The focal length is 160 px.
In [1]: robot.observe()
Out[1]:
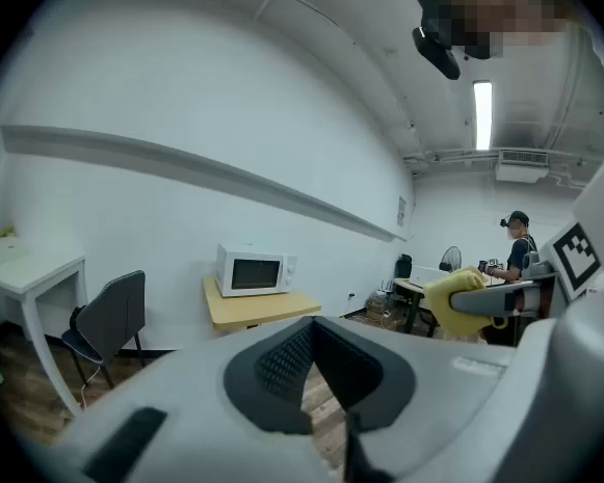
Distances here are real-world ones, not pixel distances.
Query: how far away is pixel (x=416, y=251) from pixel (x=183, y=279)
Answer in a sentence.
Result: It's about 3.90 m.
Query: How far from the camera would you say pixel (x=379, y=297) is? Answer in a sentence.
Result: Its depth is about 2.40 m.
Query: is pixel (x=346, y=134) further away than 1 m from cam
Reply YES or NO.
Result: YES.
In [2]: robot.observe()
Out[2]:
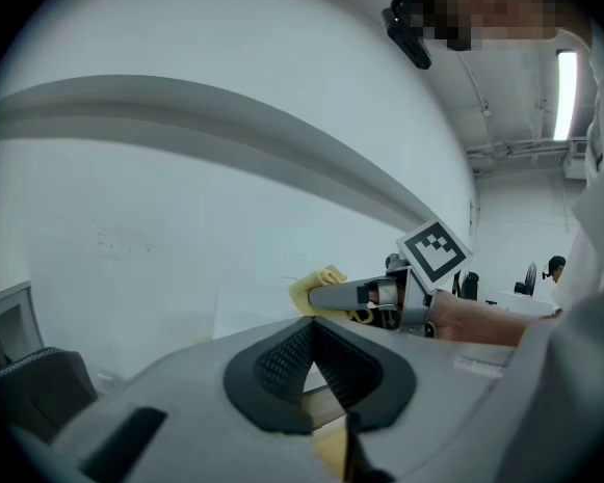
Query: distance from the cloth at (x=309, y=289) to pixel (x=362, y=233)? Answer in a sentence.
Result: It comes to 0.65 m.
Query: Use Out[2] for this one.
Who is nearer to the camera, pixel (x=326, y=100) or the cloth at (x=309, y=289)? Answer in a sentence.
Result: It's the cloth at (x=309, y=289).
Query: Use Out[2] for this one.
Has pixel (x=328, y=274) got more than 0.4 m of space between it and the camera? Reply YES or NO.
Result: NO.
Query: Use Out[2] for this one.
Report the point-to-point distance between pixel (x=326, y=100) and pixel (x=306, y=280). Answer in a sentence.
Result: My estimate is 0.59 m.
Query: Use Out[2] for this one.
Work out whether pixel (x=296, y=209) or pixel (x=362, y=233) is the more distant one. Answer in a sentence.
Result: Pixel (x=362, y=233) is further.
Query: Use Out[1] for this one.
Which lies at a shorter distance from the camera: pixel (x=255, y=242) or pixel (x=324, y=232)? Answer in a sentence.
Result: The closer one is pixel (x=255, y=242).
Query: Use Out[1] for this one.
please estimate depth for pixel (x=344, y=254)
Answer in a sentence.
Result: Its depth is about 1.98 m.
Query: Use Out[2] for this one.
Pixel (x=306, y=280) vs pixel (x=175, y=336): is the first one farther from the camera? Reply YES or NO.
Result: NO.
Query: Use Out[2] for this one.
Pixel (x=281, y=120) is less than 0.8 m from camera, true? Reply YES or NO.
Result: YES.
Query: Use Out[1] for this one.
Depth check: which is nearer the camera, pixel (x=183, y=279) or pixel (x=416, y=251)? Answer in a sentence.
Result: It looks like pixel (x=183, y=279) is nearer.
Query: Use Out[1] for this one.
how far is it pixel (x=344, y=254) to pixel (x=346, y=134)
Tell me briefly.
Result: Close to 1.46 m.
